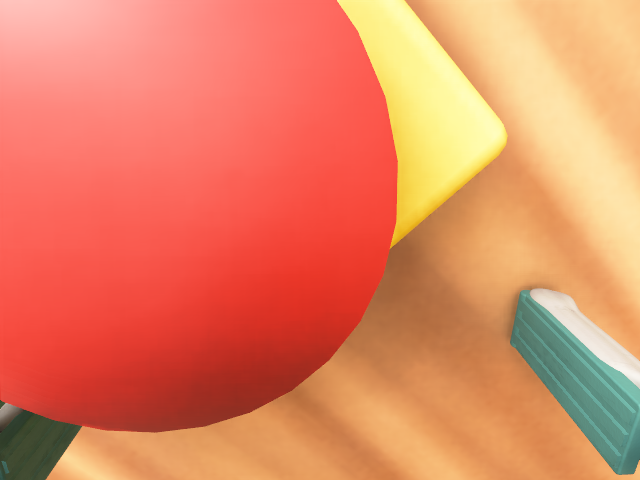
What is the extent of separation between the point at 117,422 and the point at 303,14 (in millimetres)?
50

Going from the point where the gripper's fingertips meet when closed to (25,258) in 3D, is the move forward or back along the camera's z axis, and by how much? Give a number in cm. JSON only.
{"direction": "back", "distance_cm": 9.0}

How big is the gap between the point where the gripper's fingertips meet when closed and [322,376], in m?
0.023

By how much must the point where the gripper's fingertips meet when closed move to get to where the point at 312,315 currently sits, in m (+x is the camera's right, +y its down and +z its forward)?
(0.001, -0.014, -0.084)

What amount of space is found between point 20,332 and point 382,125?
41 mm

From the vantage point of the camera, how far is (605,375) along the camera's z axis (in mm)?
93

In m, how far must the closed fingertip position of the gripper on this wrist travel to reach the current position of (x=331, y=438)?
0.048

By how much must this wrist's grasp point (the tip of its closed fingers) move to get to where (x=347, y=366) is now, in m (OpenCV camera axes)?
(0.010, 0.018, 0.007)

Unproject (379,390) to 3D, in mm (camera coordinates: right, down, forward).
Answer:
(19, 48, 141)

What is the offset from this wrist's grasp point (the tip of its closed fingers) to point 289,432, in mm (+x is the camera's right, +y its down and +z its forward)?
(-8, 42, 16)

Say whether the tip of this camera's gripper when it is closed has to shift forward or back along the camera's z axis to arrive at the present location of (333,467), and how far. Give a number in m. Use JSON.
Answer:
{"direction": "forward", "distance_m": 0.022}

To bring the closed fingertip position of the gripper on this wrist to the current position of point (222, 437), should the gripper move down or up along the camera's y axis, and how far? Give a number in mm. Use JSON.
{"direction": "down", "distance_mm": 44}

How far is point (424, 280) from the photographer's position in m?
0.127

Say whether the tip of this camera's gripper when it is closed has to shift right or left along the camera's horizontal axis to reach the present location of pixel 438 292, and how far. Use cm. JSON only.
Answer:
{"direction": "right", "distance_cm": 3.6}

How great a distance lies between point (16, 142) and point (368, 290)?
35mm

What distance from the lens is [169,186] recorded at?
0.038 meters

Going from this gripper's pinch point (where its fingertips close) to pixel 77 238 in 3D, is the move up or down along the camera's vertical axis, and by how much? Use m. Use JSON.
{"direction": "up", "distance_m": 0.022}

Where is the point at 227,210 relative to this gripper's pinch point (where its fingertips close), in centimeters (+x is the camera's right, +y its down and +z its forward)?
(-0.6, -2.5, -9.1)

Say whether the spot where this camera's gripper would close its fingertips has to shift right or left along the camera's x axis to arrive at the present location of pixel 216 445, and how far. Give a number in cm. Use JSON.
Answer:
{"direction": "left", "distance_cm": 3.3}

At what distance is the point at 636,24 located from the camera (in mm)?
104
